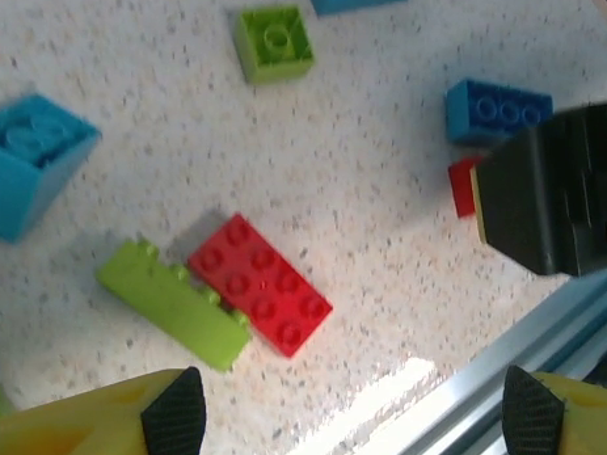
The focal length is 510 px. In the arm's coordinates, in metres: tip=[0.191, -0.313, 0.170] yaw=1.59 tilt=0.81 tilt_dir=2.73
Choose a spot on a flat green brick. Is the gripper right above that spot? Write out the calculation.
Flat green brick: pixel (173, 304)
Where the gripper would land: (230, 365)
Error right in the image ≈ -0.024 m
Error up in the image ≈ 0.023 m
Image right, in the arm's axes = (cos(yaw), sin(yaw)) = (cos(1.59), sin(1.59)) = (-0.019, 1.000)
Image up, in the arm's axes = (-sin(yaw), cos(yaw)) = (-1.000, -0.019)
Move = error right · image right + error up · image up = -0.024 · (-0.019, 1.000) + 0.023 · (-1.000, -0.019) = (-0.023, -0.024) m
Target = tip + move = (0.191, -0.313) + (-0.023, -0.024) = (0.168, -0.337) m
Length of the move = √((-0.023)² + (-0.024)²) = 0.033 m
Lined up (within 0.02 m)? 0.033 ≥ 0.02, so no
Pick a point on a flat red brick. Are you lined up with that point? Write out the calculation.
Flat red brick: pixel (258, 282)
Where the gripper would land: (230, 365)
Error right in the image ≈ 0.013 m
Error up in the image ≈ 0.035 m
Image right, in the arm's axes = (cos(yaw), sin(yaw)) = (cos(1.59), sin(1.59)) = (-0.019, 1.000)
Image up, in the arm's axes = (-sin(yaw), cos(yaw)) = (-1.000, -0.019)
Move = error right · image right + error up · image up = 0.013 · (-0.019, 1.000) + 0.035 · (-1.000, -0.019) = (-0.035, 0.012) m
Target = tip + move = (0.191, -0.313) + (-0.035, 0.012) = (0.156, -0.301) m
Length of the move = √((-0.035)² + 0.012²) = 0.037 m
Lined up (within 0.02 m)? 0.037 ≥ 0.02, so no
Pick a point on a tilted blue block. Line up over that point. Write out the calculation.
Tilted blue block: pixel (15, 165)
Where the gripper would land: (230, 365)
Error right in the image ≈ -0.084 m
Error up in the image ≈ 0.071 m
Image right, in the arm's axes = (cos(yaw), sin(yaw)) = (cos(1.59), sin(1.59)) = (-0.019, 1.000)
Image up, in the arm's axes = (-sin(yaw), cos(yaw)) = (-1.000, -0.019)
Move = error right · image right + error up · image up = -0.084 · (-0.019, 1.000) + 0.071 · (-1.000, -0.019) = (-0.069, -0.085) m
Target = tip + move = (0.191, -0.313) + (-0.069, -0.085) = (0.122, -0.398) m
Length of the move = √((-0.069)² + (-0.085)²) = 0.109 m
Already lined up (within 0.02 m)? 0.109 ≥ 0.02, so no
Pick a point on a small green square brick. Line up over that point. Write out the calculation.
Small green square brick: pixel (275, 42)
Where the gripper would land: (230, 365)
Error right in the image ≈ 0.014 m
Error up in the image ≈ 0.155 m
Image right, in the arm's axes = (cos(yaw), sin(yaw)) = (cos(1.59), sin(1.59)) = (-0.019, 1.000)
Image up, in the arm's axes = (-sin(yaw), cos(yaw)) = (-1.000, -0.019)
Move = error right · image right + error up · image up = 0.014 · (-0.019, 1.000) + 0.155 · (-1.000, -0.019) = (-0.155, 0.011) m
Target = tip + move = (0.191, -0.313) + (-0.155, 0.011) = (0.036, -0.302) m
Length of the move = √((-0.155)² + 0.011²) = 0.155 m
Already lined up (within 0.02 m)? 0.155 ≥ 0.02, so no
